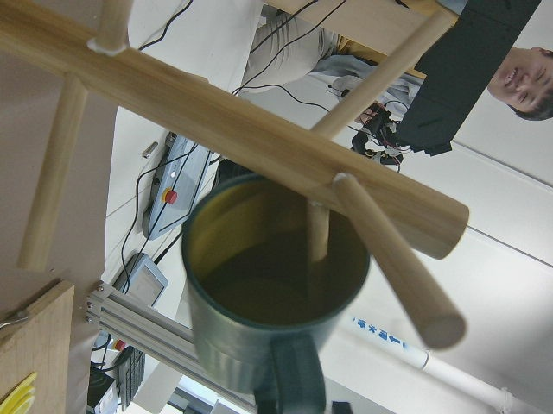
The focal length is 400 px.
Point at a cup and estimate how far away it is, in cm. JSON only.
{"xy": [262, 325], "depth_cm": 13.7}
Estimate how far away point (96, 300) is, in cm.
55.6
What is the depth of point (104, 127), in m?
0.421
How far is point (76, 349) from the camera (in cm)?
60.6
